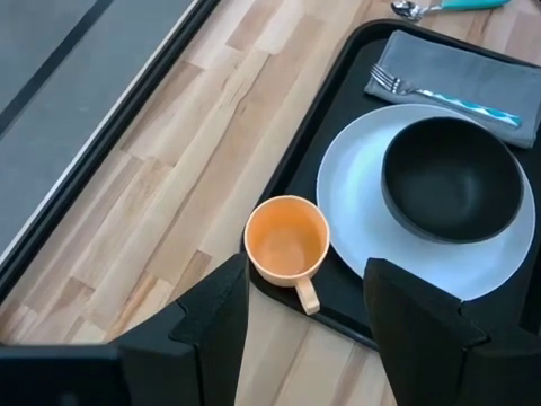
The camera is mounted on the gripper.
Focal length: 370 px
How much more distant from the viewpoint is the point at 275,174 than the point at 320,367? No need to be exact. -> Roughly 66 mm.
Relative to the camera, is the point at 426,367 nearer than the point at 522,140? Answer yes or no. -> Yes.
Camera-wise, the point at 466,319 or the point at 56,308, which is closer? -> The point at 466,319.
Camera-to-point at 404,280 range? No need to be exact. -> Roughly 86 mm.
Could you tell me how far apart the point at 466,319 and the point at 320,367 really are? No need to be exact. -> Roughly 377 mm.
